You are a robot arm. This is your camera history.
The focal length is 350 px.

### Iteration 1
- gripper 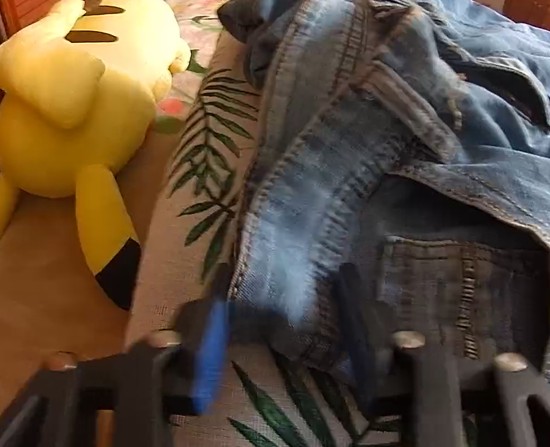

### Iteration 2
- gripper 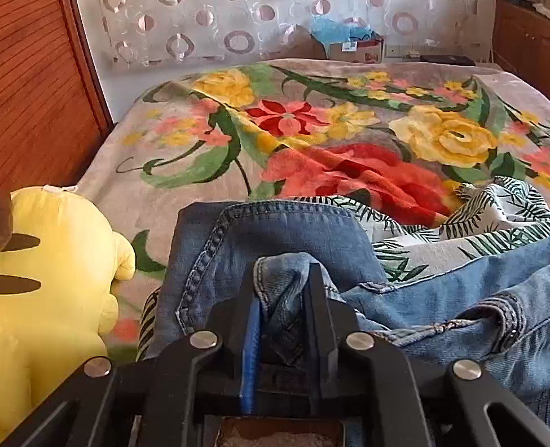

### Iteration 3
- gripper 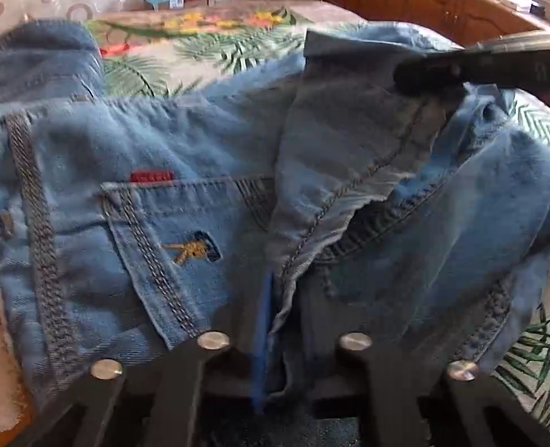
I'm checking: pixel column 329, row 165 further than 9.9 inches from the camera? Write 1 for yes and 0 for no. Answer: 0
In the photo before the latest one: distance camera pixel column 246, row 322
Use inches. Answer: 3.5
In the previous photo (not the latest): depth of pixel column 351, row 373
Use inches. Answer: 2.9
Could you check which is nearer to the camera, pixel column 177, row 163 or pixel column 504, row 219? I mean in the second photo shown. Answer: pixel column 504, row 219
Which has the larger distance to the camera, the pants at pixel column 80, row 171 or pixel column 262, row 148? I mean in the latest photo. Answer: pixel column 262, row 148
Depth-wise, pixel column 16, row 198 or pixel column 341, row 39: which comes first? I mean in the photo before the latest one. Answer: pixel column 16, row 198
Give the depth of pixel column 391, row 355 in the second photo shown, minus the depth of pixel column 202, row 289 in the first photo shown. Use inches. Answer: -2.1
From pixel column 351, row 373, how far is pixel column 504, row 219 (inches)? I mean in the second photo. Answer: 18.8
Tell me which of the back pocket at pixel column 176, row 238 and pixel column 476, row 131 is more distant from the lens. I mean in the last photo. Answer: pixel column 476, row 131
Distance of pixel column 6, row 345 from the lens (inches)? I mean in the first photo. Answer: 11.6
